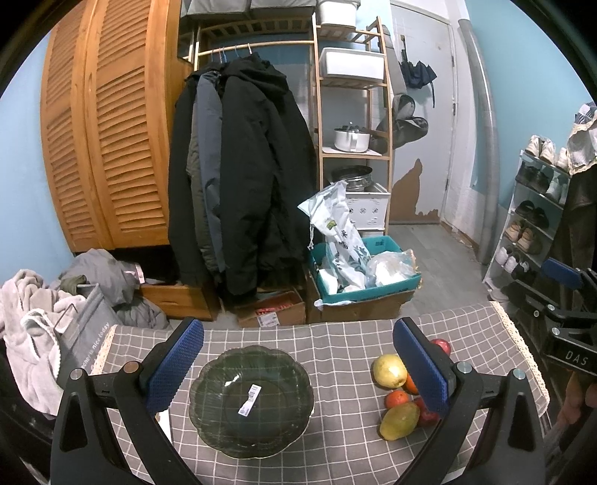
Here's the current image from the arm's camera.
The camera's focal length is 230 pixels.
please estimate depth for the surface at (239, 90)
roughly 51.7 centimeters
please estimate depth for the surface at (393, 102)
roughly 73.6 centimeters
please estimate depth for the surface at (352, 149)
roughly 81.9 centimeters
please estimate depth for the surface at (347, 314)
roughly 71.2 centimeters
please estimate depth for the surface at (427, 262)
roughly 136.1 centimeters
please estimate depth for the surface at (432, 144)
roughly 146.9 centimeters
